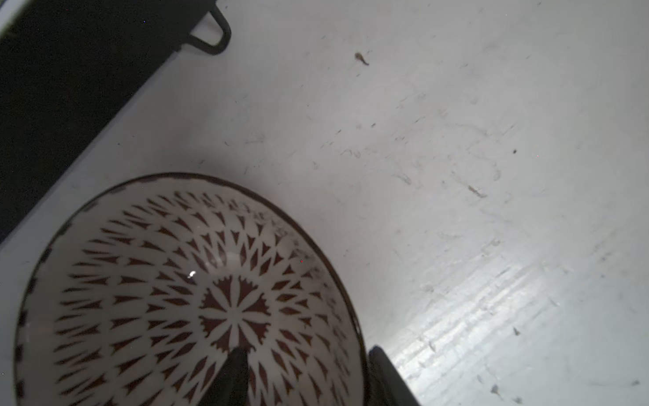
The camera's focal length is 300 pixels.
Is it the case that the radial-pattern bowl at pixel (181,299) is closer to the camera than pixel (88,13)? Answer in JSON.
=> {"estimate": false}
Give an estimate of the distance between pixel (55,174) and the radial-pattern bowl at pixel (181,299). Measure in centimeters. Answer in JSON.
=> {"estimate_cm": 7.7}
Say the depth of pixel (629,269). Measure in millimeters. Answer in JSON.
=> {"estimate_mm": 133}
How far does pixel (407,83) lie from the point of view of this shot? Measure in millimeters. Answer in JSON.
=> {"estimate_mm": 138}
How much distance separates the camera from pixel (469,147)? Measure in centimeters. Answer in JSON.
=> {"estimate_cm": 13.7}
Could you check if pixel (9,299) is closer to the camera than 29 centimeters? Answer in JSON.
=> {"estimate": true}
